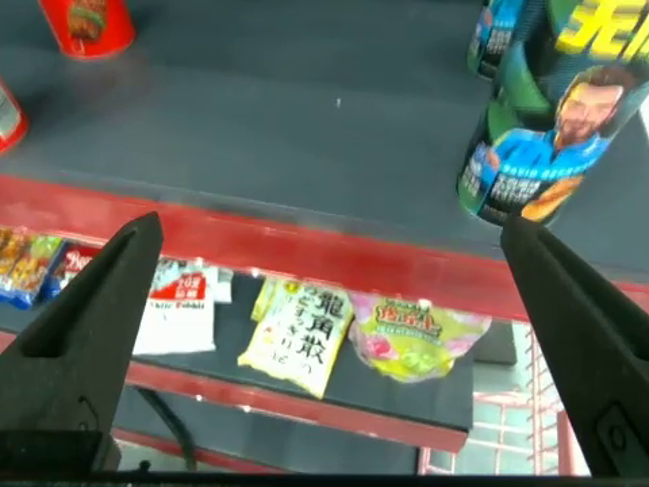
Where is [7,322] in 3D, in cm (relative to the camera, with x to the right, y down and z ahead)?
(-50.6, 12.7, 66.9)

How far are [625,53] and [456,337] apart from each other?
425mm

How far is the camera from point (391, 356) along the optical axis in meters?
0.630

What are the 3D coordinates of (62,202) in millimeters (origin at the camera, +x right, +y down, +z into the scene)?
(-180, -28, 292)

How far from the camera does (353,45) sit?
0.394m

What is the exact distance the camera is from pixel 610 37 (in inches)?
6.95

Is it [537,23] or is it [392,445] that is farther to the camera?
[392,445]

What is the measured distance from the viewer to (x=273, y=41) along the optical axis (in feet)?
1.287

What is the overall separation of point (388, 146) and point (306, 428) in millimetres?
852

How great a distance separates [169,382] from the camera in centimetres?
66.3

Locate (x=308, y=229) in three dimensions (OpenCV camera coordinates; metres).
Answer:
(-0.010, -0.009, 0.277)

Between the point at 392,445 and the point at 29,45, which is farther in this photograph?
the point at 392,445

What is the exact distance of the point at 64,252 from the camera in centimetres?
72.0

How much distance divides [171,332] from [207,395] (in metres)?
0.113

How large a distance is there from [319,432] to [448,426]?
17.18 inches

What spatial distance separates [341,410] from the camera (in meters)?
0.649

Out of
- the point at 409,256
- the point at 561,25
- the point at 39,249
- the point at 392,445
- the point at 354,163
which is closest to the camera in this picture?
the point at 561,25

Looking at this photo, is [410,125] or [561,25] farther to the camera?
[410,125]

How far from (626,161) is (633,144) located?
2.0 centimetres

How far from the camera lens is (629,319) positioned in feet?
0.292

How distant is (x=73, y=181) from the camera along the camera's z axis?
289 millimetres

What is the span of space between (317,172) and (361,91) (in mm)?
99

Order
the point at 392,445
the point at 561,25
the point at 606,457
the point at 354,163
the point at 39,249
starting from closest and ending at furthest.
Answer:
the point at 606,457 → the point at 561,25 → the point at 354,163 → the point at 39,249 → the point at 392,445
